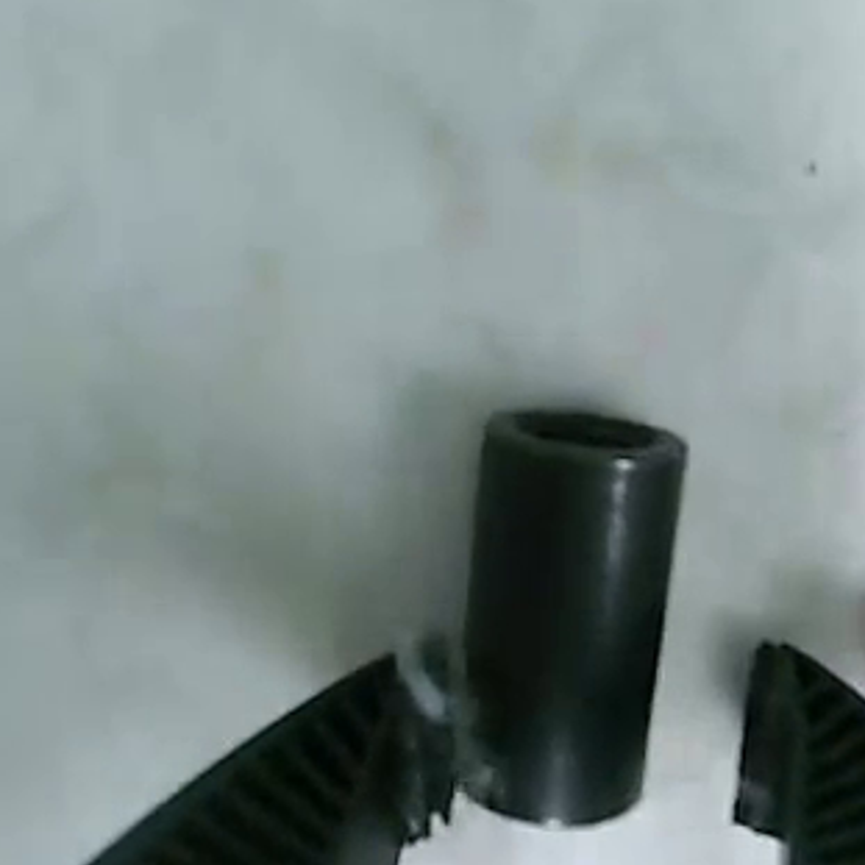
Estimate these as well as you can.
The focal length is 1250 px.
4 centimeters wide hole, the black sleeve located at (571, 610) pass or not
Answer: Yes
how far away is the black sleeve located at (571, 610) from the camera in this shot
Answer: 11.0 centimeters
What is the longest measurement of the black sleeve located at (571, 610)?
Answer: 3.8 centimeters
